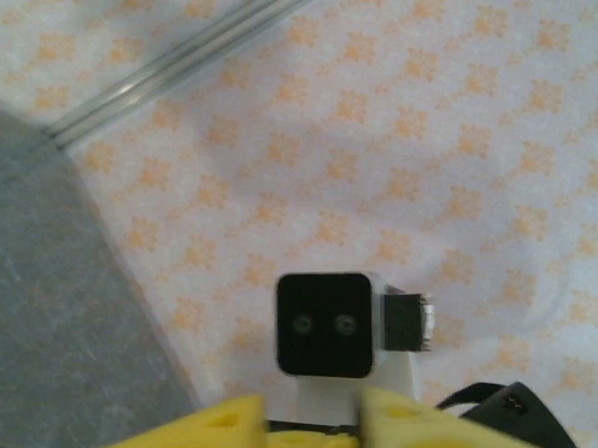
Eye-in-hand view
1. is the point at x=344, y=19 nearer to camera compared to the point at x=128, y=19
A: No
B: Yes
A
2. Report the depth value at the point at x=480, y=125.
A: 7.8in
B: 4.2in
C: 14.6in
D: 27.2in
D
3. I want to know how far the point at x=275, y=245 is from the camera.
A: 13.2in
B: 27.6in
B
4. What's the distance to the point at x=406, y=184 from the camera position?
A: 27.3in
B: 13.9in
A
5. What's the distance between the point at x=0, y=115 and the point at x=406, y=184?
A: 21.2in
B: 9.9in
A
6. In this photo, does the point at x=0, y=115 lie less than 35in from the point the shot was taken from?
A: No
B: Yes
B
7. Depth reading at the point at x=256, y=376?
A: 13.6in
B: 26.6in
B
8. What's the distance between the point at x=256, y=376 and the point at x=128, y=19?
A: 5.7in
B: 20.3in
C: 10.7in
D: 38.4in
B
